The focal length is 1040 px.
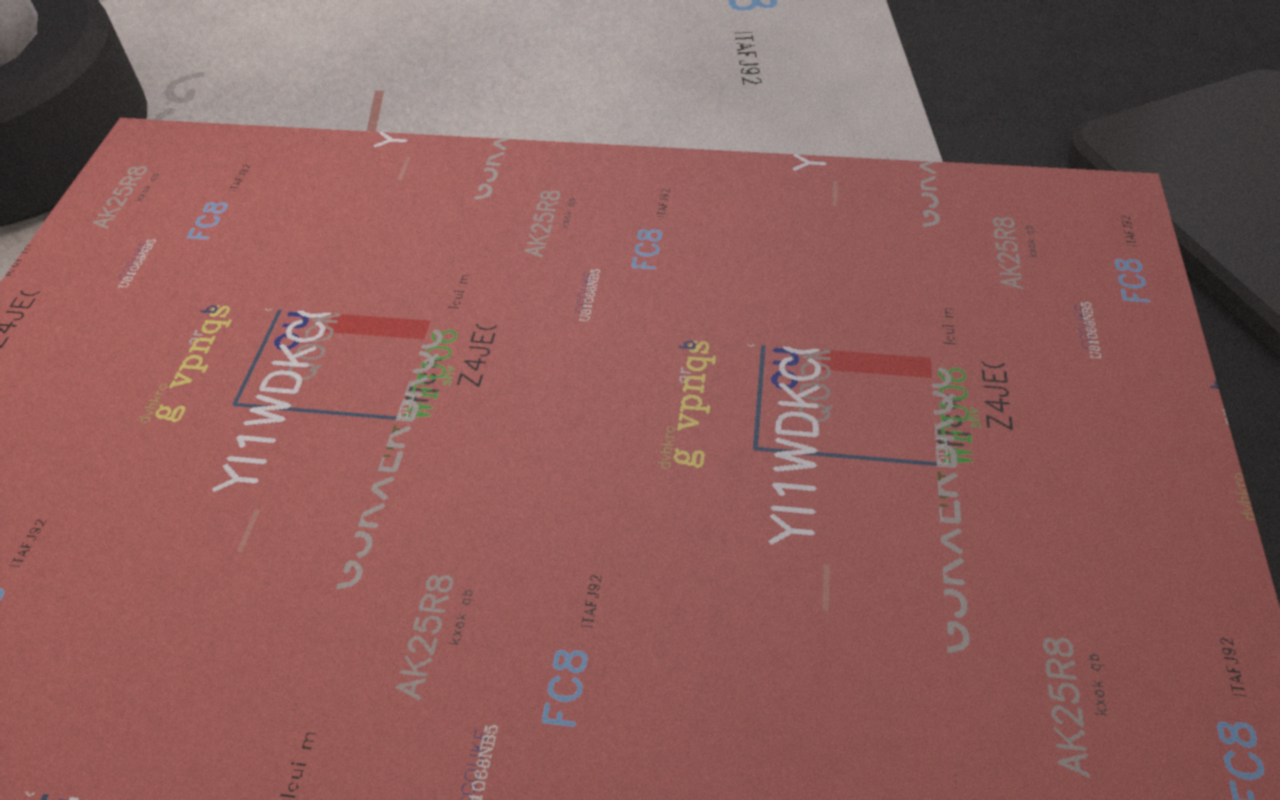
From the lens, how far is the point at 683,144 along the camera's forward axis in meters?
0.300

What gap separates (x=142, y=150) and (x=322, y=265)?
6.6 cm

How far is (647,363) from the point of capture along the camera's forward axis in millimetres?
202

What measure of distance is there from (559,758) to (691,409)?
69 millimetres

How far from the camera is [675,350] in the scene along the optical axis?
0.668 ft

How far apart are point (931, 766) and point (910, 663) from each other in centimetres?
1.6

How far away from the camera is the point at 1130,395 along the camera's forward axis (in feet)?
0.632

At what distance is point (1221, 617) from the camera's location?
6.46 inches

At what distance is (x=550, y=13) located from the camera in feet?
1.136

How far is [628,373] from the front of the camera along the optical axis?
7.88 inches

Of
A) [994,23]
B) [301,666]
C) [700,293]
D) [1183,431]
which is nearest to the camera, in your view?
[301,666]

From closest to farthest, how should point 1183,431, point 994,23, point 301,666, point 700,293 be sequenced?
point 301,666 → point 1183,431 → point 700,293 → point 994,23

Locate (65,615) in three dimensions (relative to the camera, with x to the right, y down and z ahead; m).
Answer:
(-0.094, 0.035, 0.171)

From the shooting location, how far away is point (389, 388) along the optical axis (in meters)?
0.200

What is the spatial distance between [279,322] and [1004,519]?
0.144 metres

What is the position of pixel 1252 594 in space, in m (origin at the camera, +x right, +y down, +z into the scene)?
(0.098, 0.031, 0.166)

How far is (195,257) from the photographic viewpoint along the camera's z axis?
22.6 cm

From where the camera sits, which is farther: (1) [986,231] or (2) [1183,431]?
(1) [986,231]

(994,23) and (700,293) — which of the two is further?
(994,23)

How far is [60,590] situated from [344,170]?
0.113m

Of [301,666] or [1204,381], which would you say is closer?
[301,666]

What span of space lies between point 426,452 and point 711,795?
0.260ft

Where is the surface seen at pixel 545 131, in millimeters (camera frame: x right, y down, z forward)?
(-28, -79, 306)
